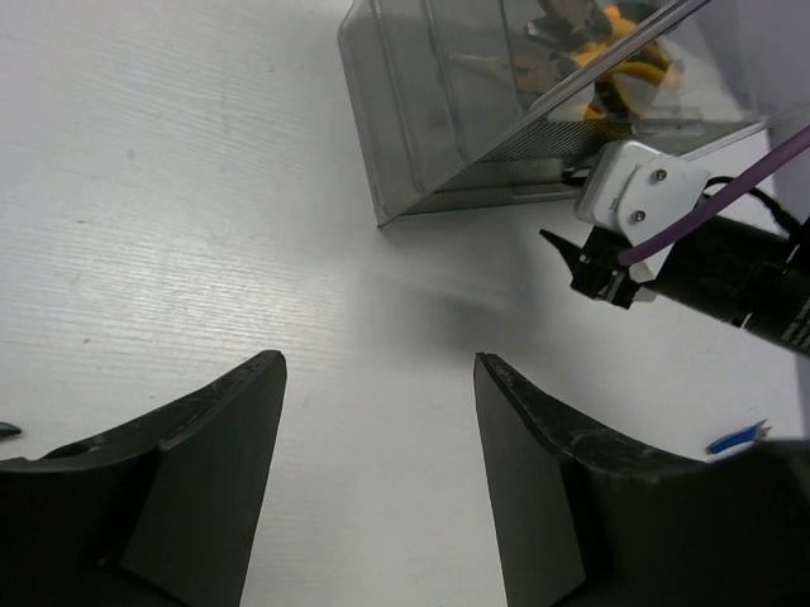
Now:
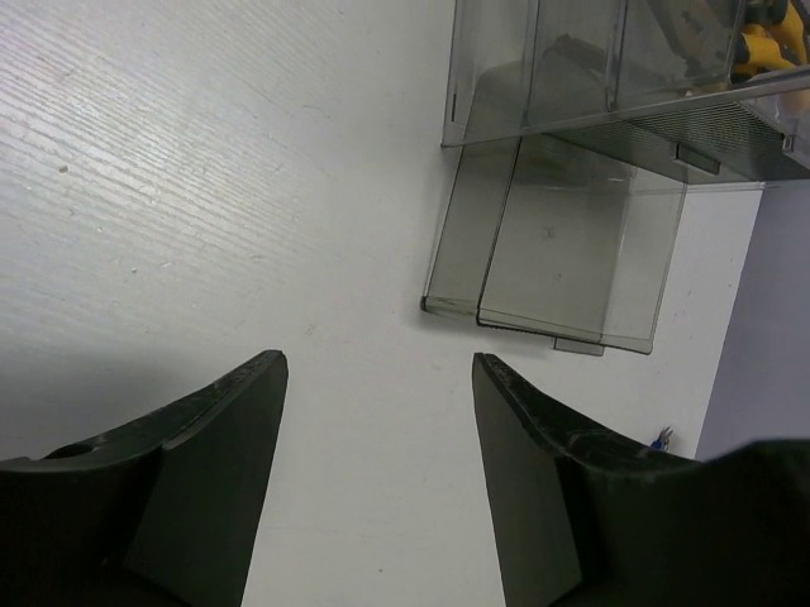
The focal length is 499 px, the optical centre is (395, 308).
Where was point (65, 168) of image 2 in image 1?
[88, 340]
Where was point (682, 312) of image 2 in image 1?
hidden
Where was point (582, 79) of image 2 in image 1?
[442, 142]
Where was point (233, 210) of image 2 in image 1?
[215, 330]
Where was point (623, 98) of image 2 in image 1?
[470, 146]
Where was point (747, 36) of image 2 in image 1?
[578, 56]
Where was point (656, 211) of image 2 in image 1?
hidden
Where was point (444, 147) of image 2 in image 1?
[381, 227]
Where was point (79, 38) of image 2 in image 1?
[79, 252]
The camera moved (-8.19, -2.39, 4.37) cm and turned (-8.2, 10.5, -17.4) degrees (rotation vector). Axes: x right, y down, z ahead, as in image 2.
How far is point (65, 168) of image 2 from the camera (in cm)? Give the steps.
In image 1: (88, 340)
Lens distortion: small
Corrected for the turn = (88, 340) rotated by (8.2, -10.5, 17.4) degrees = (-44, 144)
Shift in x = -44 - 65 = -109 px
Pixels from centre = -44 - 395 = -439 px
Depth = (focal length * move right - pixels from centre * move ahead) / shift = (499 * (-8.19) - (-439) * 4.37) / (-109) = (-4086.81 - (-1918.43)) / (-109) = -2168.38 / (-109) = 19.9 cm
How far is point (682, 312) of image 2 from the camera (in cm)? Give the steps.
In image 1: hidden, so can't triangulate
Depth: about 59.3 cm
